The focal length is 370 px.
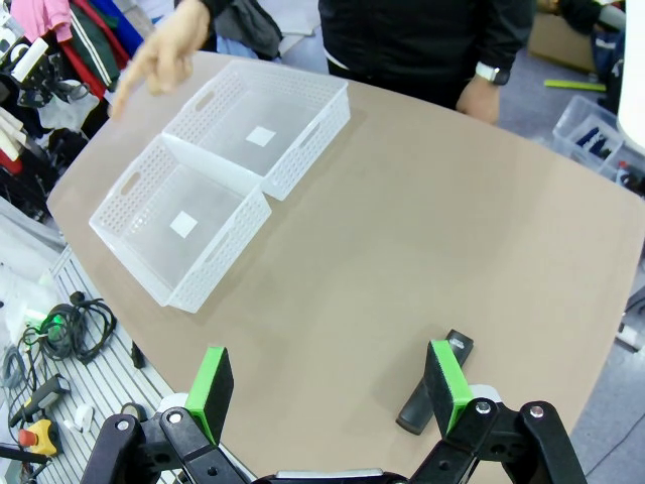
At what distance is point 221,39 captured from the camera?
1.821 m

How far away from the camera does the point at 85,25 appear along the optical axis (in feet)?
4.092

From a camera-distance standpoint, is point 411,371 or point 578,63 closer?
point 411,371

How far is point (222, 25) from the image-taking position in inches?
69.54

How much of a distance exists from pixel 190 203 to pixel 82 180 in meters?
0.425

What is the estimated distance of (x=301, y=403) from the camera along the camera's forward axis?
414 mm

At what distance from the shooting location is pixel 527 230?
428mm

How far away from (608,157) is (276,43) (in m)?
1.937

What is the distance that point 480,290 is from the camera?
41.5 centimetres

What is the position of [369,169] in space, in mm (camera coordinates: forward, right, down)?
(537, 69, -118)

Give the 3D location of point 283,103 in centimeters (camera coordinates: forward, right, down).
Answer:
(66.0, -7.5, -27.7)

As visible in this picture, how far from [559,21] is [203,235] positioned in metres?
2.064

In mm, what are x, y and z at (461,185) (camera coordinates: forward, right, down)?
(484, 193, -89)

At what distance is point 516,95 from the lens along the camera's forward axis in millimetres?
1663

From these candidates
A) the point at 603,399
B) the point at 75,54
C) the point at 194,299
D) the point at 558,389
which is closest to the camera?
the point at 558,389

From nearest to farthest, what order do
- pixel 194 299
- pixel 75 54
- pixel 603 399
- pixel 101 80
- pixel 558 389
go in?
pixel 558 389, pixel 194 299, pixel 603 399, pixel 75 54, pixel 101 80

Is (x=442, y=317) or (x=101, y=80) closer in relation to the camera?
(x=442, y=317)

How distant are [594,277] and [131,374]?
32.26 inches

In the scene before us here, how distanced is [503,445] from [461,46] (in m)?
0.654

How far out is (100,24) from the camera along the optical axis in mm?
1299

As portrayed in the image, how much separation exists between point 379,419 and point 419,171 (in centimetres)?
34.0

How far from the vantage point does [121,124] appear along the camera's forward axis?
0.832 meters

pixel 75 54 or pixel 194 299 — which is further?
pixel 75 54
